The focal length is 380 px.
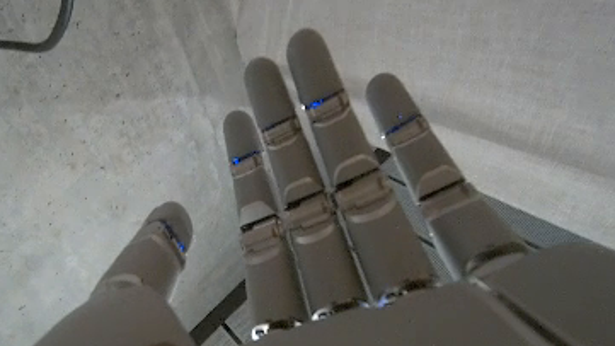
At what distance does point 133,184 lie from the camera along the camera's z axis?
1082 mm

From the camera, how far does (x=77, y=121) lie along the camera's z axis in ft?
2.918

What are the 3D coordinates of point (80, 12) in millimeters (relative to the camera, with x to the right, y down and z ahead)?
(-519, -341, 814)

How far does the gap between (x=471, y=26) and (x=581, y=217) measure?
0.339 meters

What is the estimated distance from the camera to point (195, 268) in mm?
1399

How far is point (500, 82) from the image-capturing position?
700mm

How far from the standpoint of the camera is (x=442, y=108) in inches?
31.47

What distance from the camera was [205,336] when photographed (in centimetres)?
151.7

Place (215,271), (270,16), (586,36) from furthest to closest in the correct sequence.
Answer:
(215,271) → (270,16) → (586,36)

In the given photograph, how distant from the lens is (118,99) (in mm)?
956

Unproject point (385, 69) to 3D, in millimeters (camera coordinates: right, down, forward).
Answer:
(142, -185, 838)

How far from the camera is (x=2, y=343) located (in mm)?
919

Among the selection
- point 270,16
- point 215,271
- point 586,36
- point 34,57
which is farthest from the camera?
point 215,271

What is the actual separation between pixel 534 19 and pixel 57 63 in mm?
896

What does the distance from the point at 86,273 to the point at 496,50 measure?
113.3 centimetres

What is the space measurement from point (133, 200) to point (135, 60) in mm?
388

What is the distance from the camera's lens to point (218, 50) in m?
1.144

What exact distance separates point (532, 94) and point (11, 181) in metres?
1.068

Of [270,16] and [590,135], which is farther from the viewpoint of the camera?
[270,16]

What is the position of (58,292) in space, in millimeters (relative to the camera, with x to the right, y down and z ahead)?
(-765, 335, 1006)

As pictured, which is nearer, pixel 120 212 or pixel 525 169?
pixel 525 169

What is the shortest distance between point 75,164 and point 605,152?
1.061m

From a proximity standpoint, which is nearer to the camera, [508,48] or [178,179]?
[508,48]
